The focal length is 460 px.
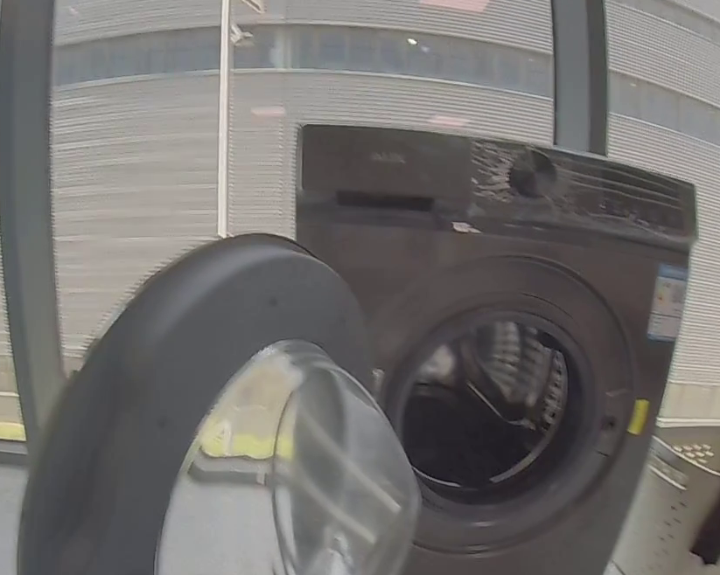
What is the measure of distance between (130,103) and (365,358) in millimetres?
1099

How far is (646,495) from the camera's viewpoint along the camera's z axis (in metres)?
0.906

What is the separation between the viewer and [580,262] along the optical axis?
2.016 feet

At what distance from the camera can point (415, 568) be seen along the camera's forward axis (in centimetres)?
64.4

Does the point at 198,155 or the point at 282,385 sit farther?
the point at 198,155

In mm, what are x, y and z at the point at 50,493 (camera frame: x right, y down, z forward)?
(-159, 103, 182)

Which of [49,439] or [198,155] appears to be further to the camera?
[198,155]

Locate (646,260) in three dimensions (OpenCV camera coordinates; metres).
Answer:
(0.415, -0.053, 0.629)

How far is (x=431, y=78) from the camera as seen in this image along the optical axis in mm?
1270

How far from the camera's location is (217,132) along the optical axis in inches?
47.35

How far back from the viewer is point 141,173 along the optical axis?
1.188 metres

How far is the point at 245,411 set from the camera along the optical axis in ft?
0.989

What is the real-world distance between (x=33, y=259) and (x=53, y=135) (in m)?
0.378

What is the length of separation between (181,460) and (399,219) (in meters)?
0.412

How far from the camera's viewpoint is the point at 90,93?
1.144 metres

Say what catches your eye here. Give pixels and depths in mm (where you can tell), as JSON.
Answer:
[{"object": "machine", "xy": [499, 390]}, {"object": "open door", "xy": [214, 489], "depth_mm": 270}]

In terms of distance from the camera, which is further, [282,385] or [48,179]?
[48,179]

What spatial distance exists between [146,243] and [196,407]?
1.091 m
